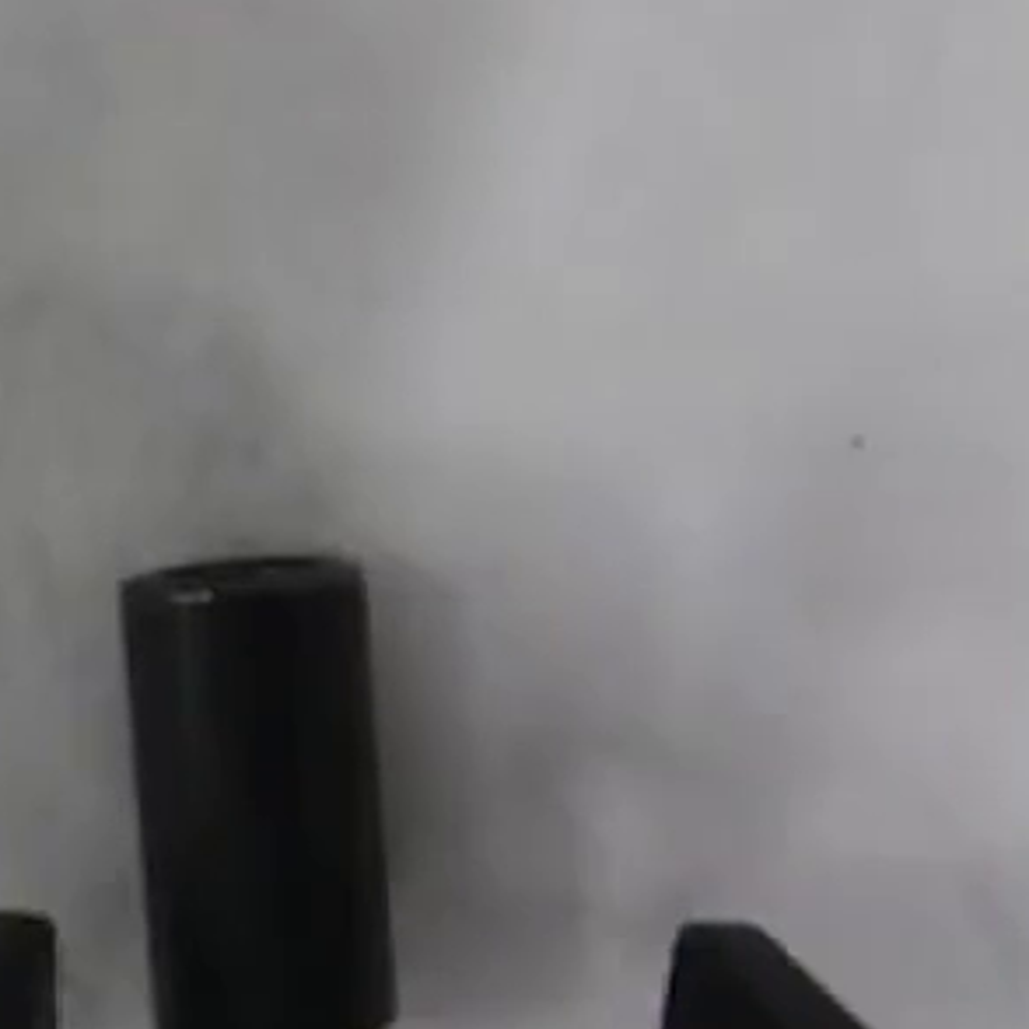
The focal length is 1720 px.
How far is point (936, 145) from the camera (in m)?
0.13
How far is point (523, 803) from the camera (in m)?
0.14
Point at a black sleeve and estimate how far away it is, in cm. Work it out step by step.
Location: (260, 810)
Endpoints: (137, 821), (378, 802)
Span in pixels = sqrt((378 - 137)^2 + (821 - 802)^2) = 242 px
Physical span ≈ 1.7 cm
Depth = focal length * physical span / span in pixels = 1720 * 1.7 / 242 = 12.1 cm
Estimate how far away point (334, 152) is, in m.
0.13
